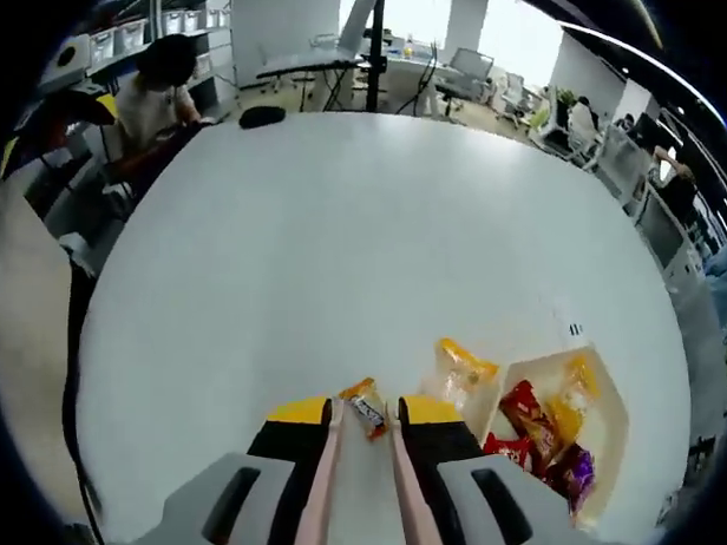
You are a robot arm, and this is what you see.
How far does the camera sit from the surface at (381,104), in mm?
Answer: 2184 mm
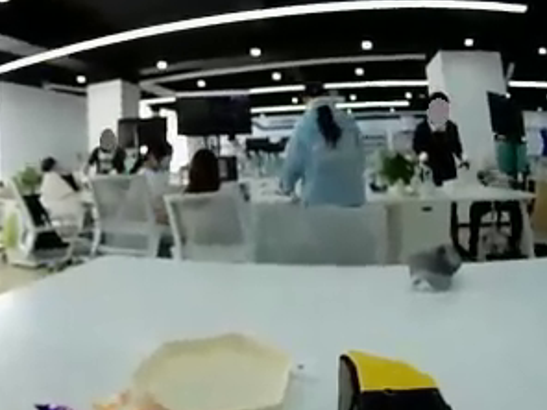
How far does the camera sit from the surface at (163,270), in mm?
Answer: 1075 mm
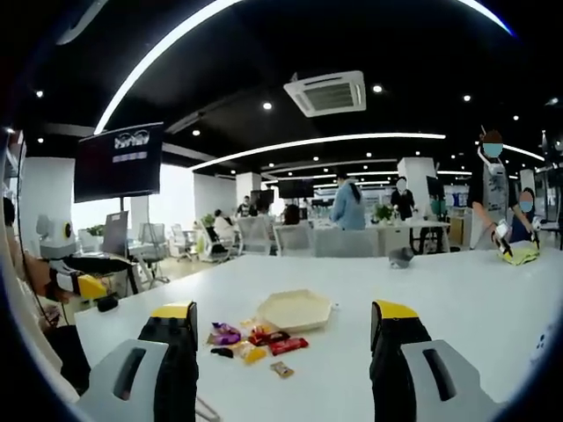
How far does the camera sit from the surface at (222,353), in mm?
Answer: 299 mm
